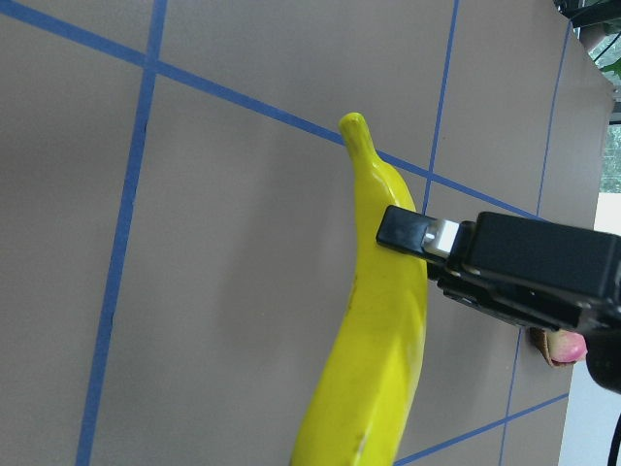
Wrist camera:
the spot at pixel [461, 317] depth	711 mm.
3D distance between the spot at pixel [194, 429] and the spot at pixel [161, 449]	31 mm.
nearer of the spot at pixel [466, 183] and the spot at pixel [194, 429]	The spot at pixel [194, 429].
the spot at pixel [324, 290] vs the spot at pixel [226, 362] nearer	The spot at pixel [226, 362].
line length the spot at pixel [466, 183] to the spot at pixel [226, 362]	457 mm.
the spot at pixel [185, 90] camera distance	354 mm.
